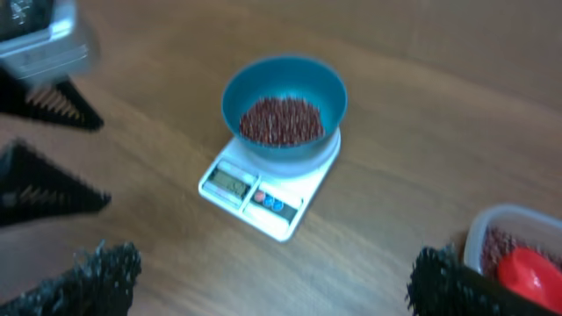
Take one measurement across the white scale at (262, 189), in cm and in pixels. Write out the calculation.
Actual size ≈ 15.4 cm
Edge pixels: (230, 140), (316, 189)
Apparent size = √((316 − 230)² + (189 − 140)²) = 99 px
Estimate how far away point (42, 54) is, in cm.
15.7
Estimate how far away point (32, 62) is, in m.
0.16
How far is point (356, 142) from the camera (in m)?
0.46
